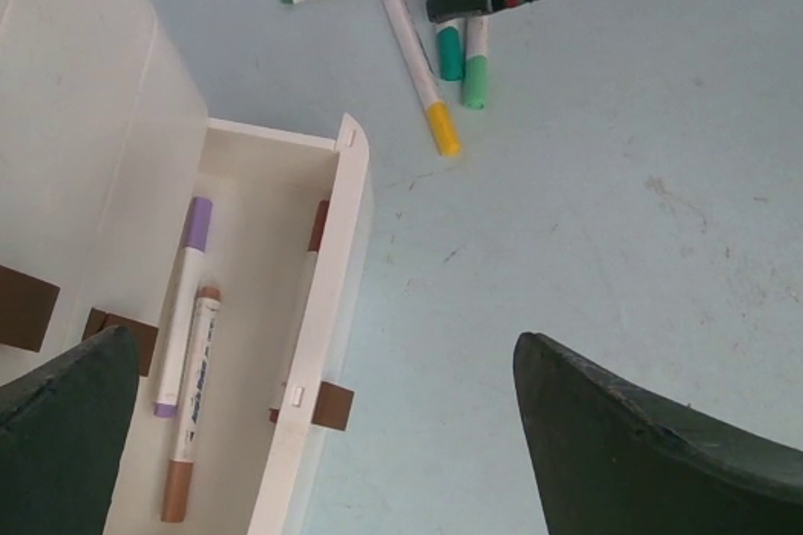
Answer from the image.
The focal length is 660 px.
The distance from the fingertips to the yellow-capped marker at x=403, y=28 is 30.5 cm.
The distance from the fingertips to the purple marker at x=183, y=315 is 22.3 cm.
